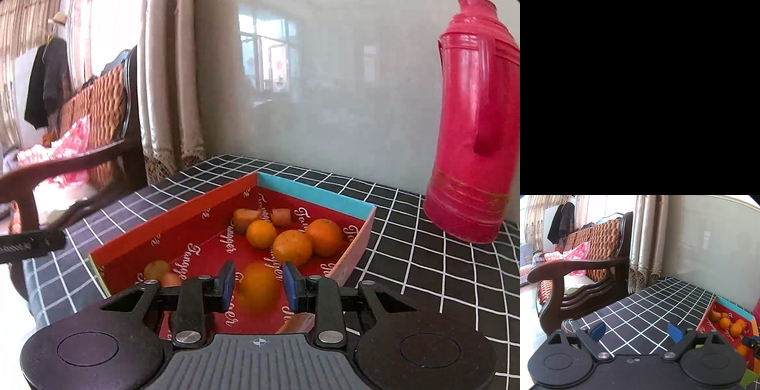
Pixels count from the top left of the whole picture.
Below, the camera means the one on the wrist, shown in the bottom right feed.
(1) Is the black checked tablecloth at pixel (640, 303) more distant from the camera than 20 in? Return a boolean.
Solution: false
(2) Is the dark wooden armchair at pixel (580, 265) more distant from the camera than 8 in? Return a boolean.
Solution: true
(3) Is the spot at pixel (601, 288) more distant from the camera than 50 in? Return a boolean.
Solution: false
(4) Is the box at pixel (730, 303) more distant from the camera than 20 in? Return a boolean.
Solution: false
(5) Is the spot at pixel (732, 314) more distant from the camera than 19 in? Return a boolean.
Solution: false
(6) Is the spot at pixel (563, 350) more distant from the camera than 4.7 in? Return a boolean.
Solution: false
